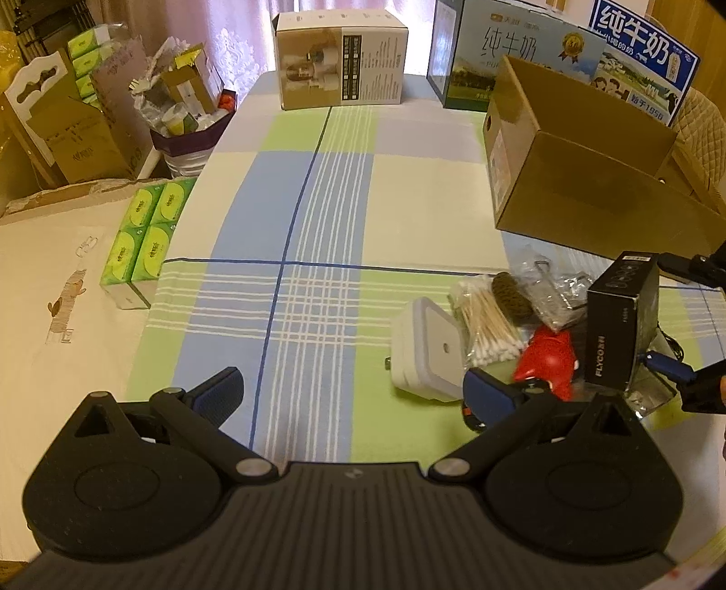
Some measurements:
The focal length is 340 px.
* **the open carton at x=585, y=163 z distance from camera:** 23.0 centimetres.
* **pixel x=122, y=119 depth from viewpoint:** 72.7 centimetres.
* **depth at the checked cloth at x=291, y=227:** 32.7 centimetres.
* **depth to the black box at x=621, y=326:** 18.2 centimetres.
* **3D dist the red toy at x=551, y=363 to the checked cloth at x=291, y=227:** 26.2 centimetres.
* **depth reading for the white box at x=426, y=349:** 20.2 centimetres.
